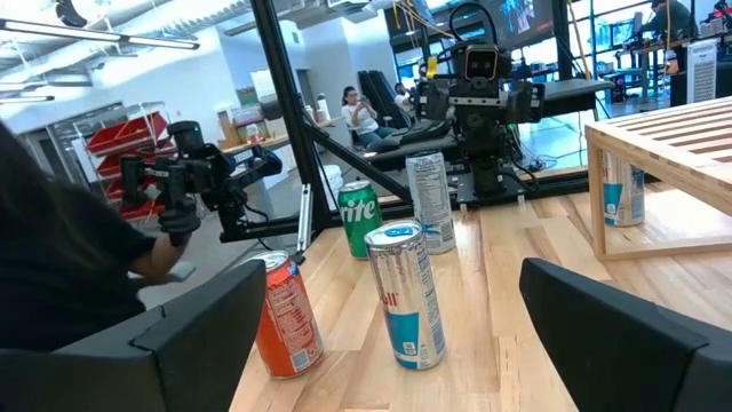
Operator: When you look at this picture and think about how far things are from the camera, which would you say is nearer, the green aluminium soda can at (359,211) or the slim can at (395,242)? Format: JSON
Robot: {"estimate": "slim can"}
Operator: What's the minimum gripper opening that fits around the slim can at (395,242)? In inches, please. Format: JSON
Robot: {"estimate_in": 2.0}
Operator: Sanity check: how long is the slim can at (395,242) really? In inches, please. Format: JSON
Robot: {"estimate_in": 5.5}
